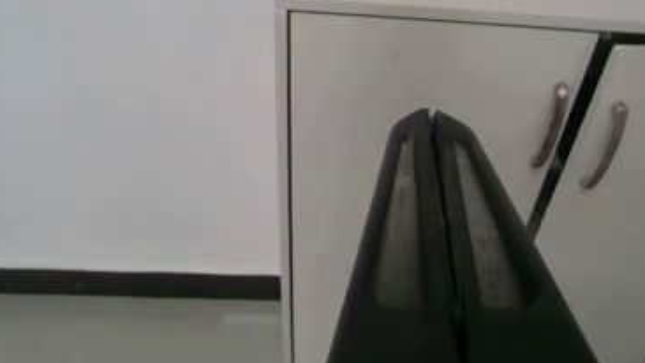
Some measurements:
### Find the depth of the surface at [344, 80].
43.4 centimeters

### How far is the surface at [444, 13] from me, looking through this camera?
39.7 centimeters

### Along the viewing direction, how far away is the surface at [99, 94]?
79.1 centimeters

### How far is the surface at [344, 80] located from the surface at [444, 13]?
9.0 centimeters

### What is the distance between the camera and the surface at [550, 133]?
46.6 centimeters

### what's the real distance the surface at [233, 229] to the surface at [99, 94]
29.9 centimeters

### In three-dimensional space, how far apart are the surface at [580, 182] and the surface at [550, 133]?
7.9 centimeters

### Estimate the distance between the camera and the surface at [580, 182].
51.4 centimeters

